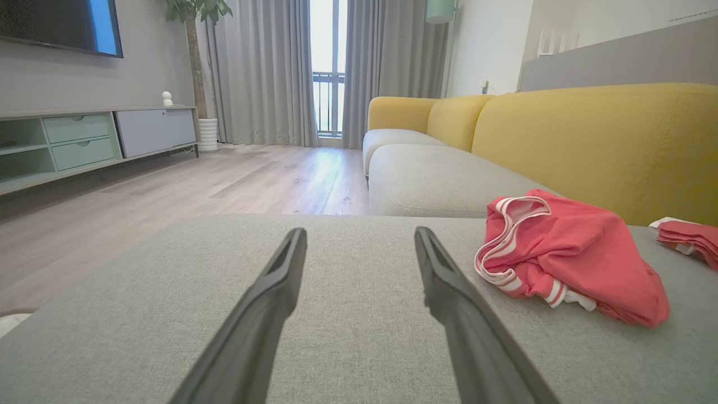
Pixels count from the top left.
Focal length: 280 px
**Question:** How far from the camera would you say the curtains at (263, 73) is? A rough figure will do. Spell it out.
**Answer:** twelve feet

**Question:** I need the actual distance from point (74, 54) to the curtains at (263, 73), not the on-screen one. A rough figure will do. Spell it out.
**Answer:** seven feet

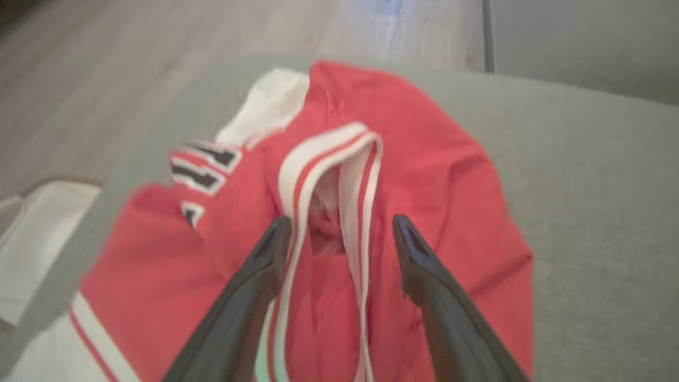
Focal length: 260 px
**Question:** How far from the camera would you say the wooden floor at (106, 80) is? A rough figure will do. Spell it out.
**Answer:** three feet

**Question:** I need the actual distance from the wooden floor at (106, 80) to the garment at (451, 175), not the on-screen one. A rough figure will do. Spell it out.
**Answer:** four feet

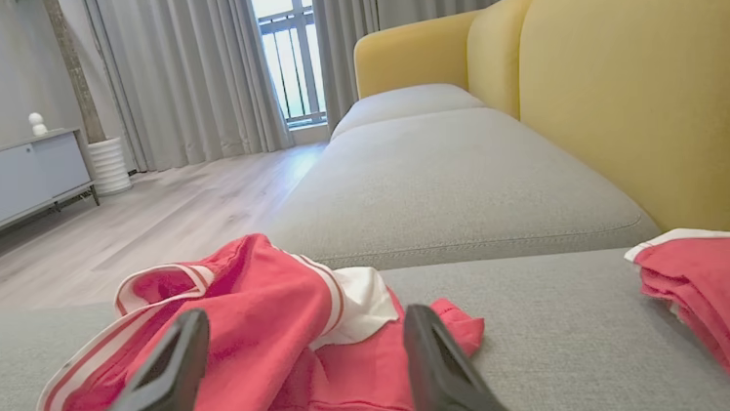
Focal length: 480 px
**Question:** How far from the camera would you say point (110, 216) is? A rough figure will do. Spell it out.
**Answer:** nine feet

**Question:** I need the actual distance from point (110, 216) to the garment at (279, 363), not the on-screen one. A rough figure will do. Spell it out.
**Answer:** nine feet

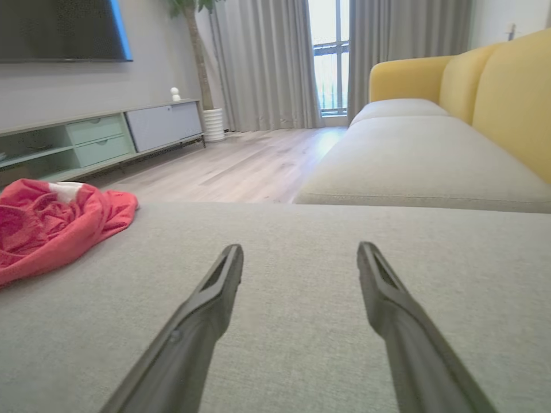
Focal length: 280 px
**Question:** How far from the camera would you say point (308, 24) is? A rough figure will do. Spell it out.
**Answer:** eleven feet

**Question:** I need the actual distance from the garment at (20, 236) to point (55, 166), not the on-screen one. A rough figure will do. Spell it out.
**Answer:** seven feet

